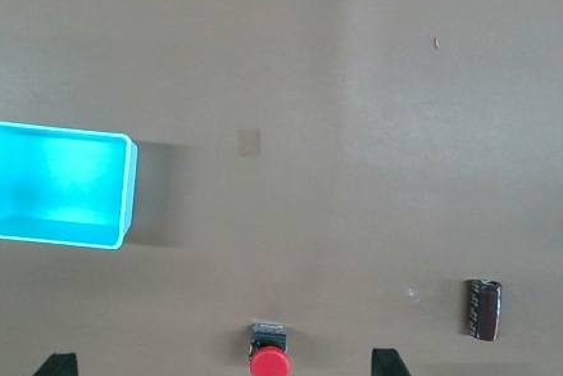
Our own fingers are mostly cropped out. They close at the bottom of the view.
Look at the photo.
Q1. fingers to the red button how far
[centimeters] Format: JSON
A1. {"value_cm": 33.9}

